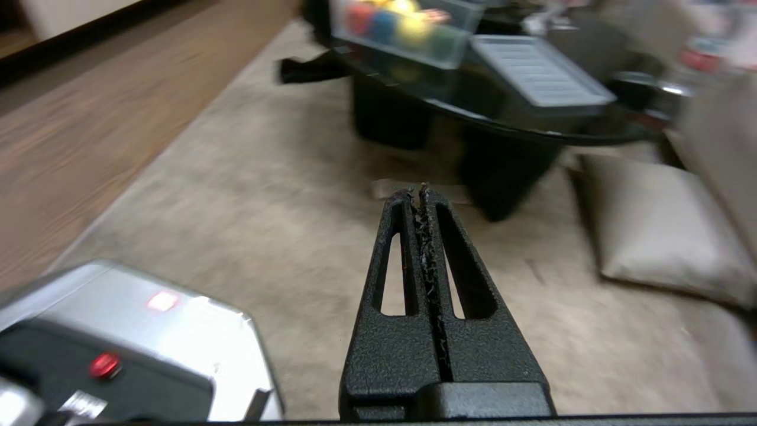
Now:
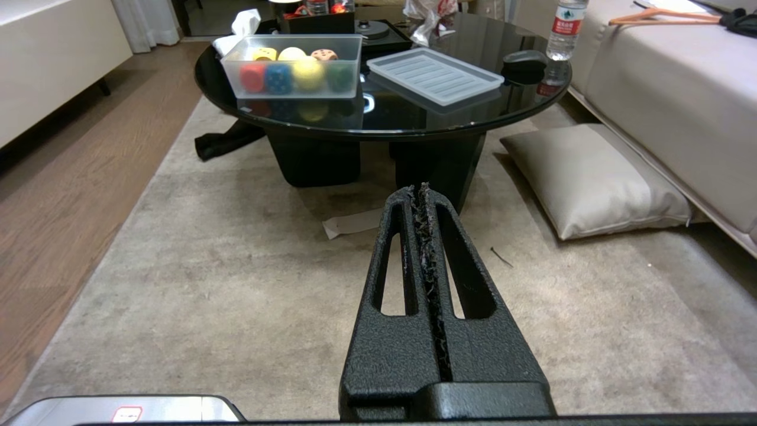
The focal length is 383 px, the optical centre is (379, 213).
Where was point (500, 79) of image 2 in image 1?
[604, 96]
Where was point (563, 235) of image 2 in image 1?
[607, 272]
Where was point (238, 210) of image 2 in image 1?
[299, 142]
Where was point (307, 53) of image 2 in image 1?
[421, 9]
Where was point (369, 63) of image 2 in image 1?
[476, 37]
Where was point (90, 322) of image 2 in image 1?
[143, 202]
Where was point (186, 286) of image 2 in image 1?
[234, 198]
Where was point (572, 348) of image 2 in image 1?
[577, 384]
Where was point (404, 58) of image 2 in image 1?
[512, 43]
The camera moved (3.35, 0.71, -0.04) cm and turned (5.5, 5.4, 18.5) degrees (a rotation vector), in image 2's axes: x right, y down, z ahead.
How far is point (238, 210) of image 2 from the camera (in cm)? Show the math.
Same point in image 1: (299, 142)
Lens distortion: small
Corrected for the turn = (299, 142) rotated by (-5.5, -5.4, -18.5) degrees = (249, 213)
Parallax in x = 249 - 238 = 11 px
Pixels from centre = 249 - 379 = -130 px
Depth = (focal length * move right - pixels from centre * move ahead) / parallax = (383 * 3.35 - (-130) * (-0.04)) / 11 = (1283.05 - 5.2) / 11 = 1277.85 / 11 = 116.2 cm
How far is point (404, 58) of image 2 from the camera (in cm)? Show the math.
Same point in image 1: (512, 43)
Lens distortion: small
Corrected for the turn = (512, 43) rotated by (-5.5, -5.4, -18.5) degrees = (418, 62)
Parallax in x = 418 - 404 = 14 px
Pixels from centre = 418 - 379 = 39 px
Depth = (focal length * move right - pixels from centre * move ahead) / parallax = (383 * 3.35 - 39 * (-0.04)) / 14 = (1283.05 - (-1.56)) / 14 = 1284.61 / 14 = 91.8 cm
